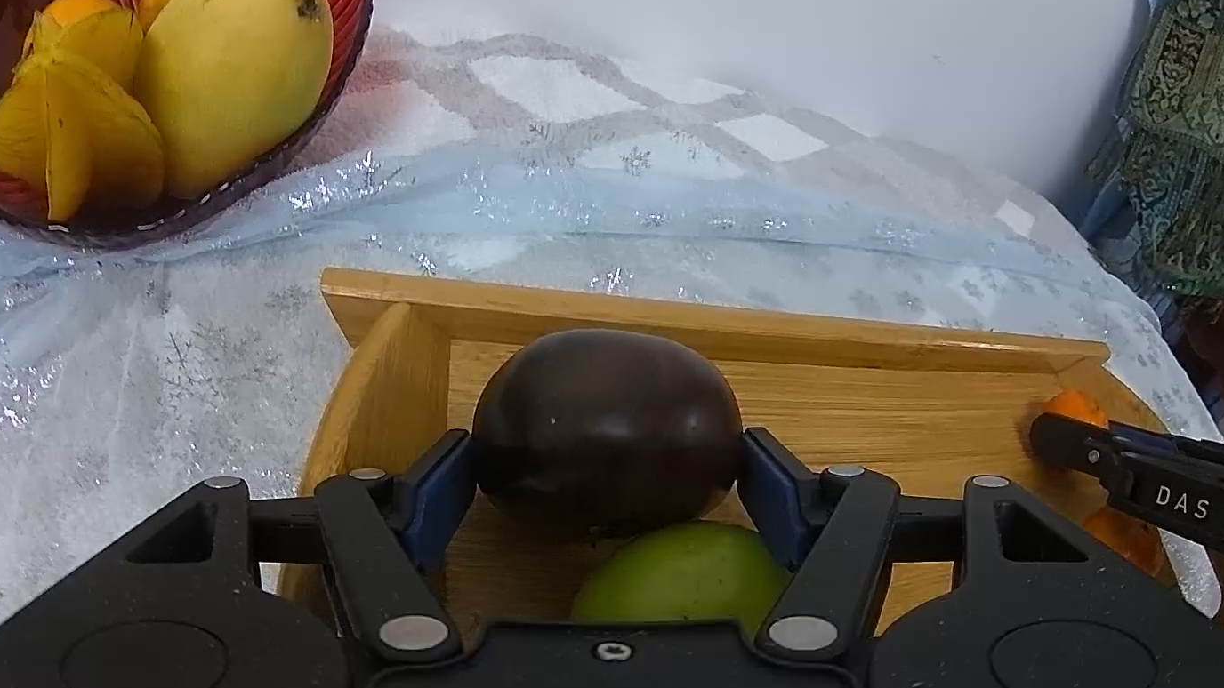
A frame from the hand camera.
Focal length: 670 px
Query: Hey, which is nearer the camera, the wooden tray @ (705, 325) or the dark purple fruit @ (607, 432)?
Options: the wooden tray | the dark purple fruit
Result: the dark purple fruit
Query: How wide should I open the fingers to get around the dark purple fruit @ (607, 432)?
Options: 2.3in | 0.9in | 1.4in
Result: 2.3in
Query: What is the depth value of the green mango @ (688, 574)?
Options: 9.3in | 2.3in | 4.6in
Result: 4.6in
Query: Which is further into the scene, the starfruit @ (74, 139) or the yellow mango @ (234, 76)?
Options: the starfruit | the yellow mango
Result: the yellow mango
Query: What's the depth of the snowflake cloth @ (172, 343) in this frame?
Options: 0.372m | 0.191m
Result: 0.191m
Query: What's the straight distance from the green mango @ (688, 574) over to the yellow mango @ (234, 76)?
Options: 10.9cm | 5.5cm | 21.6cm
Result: 21.6cm
